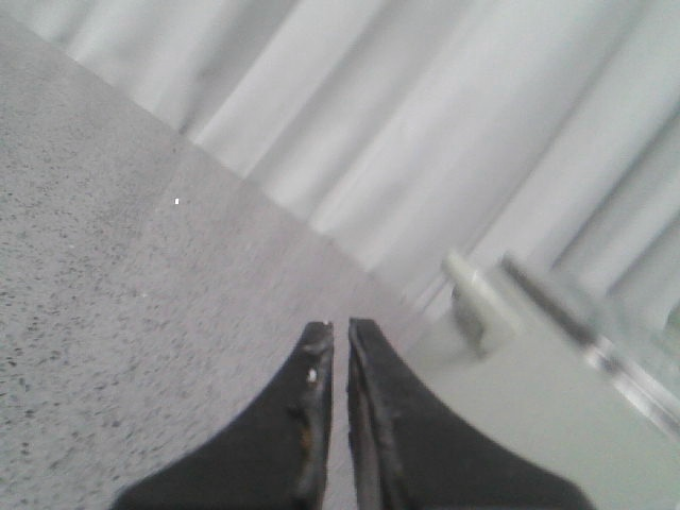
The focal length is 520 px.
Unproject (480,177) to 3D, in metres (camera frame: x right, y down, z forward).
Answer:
(0.174, -0.069, 0.652)

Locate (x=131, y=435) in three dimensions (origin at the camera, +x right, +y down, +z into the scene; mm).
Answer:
(-87, 83, 219)

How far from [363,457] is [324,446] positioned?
2.2cm

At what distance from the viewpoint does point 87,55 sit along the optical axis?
60.4 cm

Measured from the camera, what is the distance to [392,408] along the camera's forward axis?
0.07 meters

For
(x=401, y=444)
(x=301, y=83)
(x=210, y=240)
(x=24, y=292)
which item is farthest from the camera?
(x=301, y=83)

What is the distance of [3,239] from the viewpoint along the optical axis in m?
0.27

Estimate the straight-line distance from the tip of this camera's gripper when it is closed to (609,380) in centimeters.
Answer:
17.9

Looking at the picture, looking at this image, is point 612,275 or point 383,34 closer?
point 383,34

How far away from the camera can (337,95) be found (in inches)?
25.03

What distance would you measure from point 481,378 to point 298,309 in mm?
186

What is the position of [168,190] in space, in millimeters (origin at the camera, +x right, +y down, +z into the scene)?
(-153, -38, 466)

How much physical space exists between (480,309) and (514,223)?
0.44 metres

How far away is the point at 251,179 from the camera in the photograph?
65.6 centimetres

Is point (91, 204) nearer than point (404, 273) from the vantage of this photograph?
Yes

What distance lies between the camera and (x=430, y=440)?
0.217ft

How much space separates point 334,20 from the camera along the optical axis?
1.948ft

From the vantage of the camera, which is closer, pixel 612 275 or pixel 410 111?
pixel 410 111

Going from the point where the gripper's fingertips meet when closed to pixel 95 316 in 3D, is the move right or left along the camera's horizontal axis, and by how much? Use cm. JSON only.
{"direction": "left", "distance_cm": 12.3}

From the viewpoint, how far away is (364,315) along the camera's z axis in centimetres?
53.3

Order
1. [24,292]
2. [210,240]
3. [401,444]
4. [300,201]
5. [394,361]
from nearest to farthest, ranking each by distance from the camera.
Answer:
1. [401,444]
2. [394,361]
3. [24,292]
4. [210,240]
5. [300,201]

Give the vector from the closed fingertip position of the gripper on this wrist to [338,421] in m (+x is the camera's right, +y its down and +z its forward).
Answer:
(-0.001, 0.086, 0.217)

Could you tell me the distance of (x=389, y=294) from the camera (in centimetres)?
65.6

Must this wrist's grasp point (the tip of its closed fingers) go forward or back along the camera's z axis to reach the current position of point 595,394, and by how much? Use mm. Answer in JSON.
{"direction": "forward", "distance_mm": 128}

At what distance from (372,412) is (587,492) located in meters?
0.21

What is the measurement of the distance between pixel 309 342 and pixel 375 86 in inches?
22.82

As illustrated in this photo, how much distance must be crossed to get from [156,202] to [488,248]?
447 millimetres
